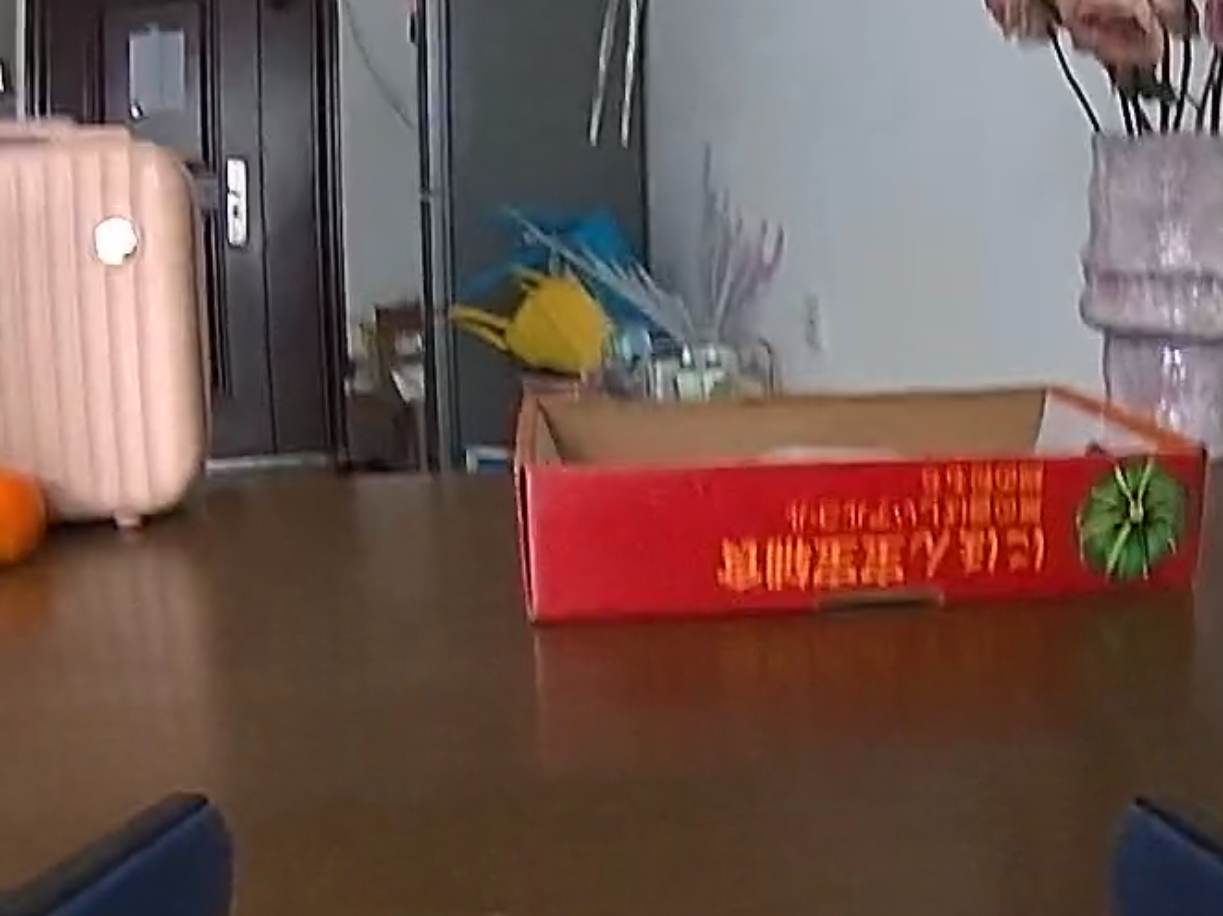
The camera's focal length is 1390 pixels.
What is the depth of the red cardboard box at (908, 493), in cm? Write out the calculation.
Physical size ≈ 31.8 cm
Edges: (520, 510), (1204, 481)
Apparent size = √((1204 - 520)² + (510 - 481)²) = 685 px
Distance from the camera = focal length · physical size / apparent size = 1390 · 31.8 / 685 = 64.5 cm
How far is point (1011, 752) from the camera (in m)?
0.454
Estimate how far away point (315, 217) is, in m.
4.829
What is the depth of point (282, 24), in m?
4.679
